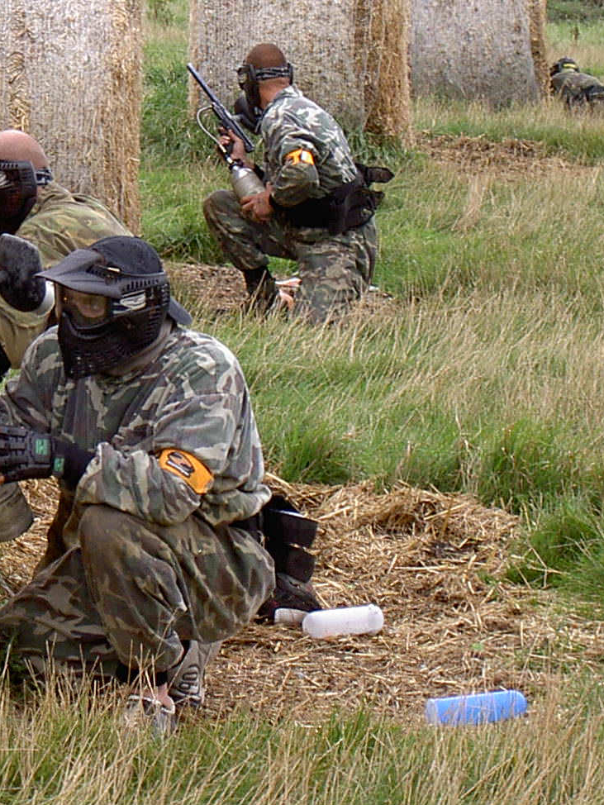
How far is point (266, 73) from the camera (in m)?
18.96
